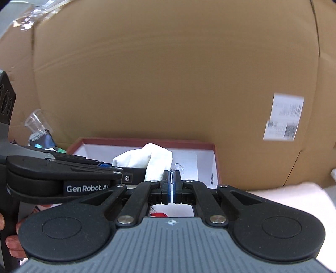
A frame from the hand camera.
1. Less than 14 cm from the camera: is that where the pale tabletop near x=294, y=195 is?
no
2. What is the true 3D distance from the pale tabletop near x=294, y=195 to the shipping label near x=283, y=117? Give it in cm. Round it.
19 cm
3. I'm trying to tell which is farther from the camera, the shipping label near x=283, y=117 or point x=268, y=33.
the shipping label near x=283, y=117
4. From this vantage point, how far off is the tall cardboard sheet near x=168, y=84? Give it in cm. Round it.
26 cm
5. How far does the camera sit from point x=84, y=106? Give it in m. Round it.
0.30 m
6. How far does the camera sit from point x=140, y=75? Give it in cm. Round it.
26 cm
